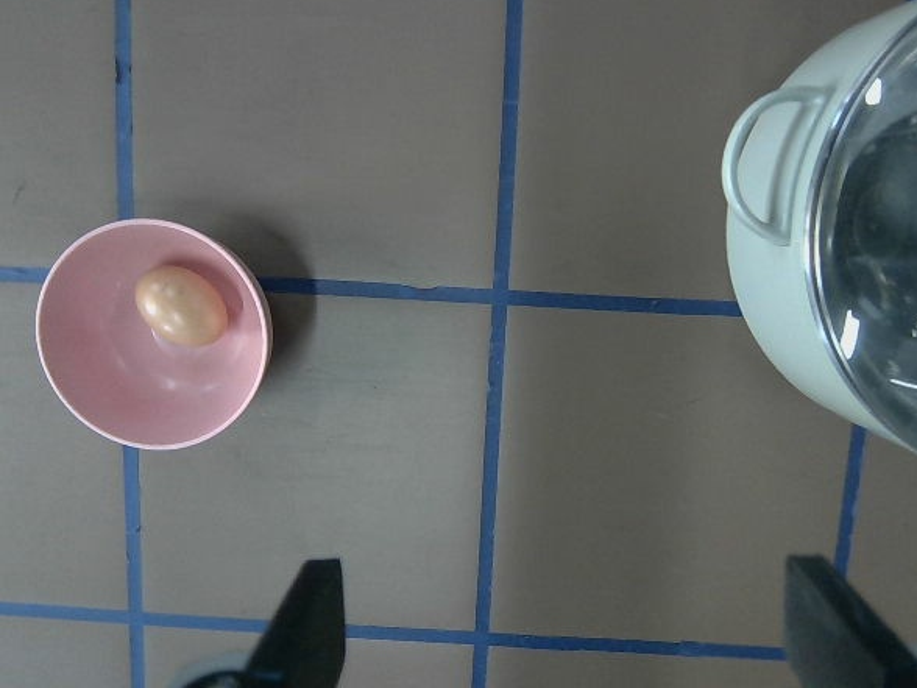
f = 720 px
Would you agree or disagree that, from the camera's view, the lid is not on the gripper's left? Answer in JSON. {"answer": "agree"}
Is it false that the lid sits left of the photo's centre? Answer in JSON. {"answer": "yes"}
